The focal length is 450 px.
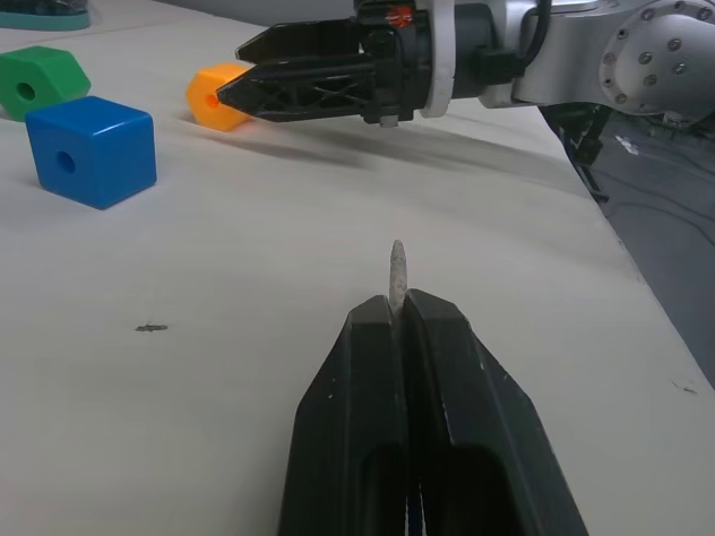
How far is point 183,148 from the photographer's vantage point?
0.701ft

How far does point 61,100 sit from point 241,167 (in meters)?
0.088

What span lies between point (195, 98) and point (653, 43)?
0.228m

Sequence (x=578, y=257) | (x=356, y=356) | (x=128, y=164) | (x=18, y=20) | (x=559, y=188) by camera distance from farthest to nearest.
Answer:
(x=18, y=20) > (x=559, y=188) > (x=578, y=257) > (x=128, y=164) > (x=356, y=356)

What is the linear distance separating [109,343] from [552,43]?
23.6cm

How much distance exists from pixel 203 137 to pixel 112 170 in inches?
3.14

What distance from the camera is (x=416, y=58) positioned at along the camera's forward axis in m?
0.213

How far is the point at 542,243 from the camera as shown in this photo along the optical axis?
0.656 feet

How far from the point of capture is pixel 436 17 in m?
0.206

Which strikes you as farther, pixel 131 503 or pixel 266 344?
pixel 266 344

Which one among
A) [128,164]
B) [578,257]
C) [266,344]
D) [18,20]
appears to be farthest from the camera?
[18,20]

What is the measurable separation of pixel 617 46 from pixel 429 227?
0.452ft

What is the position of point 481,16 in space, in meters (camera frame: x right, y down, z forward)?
(0.061, -0.124, 0.218)

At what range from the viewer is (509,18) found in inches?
8.52

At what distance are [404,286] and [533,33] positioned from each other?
6.97 inches

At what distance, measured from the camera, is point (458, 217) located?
205mm

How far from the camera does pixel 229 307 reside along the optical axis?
0.130 m

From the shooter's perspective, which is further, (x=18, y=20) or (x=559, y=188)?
(x=18, y=20)

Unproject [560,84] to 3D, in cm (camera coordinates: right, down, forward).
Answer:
(10.9, -9.8, 23.6)

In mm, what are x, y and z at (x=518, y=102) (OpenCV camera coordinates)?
(91, -94, 250)

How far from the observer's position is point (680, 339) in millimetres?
159

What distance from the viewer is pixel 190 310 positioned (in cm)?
12.6

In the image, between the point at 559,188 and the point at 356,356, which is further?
the point at 559,188
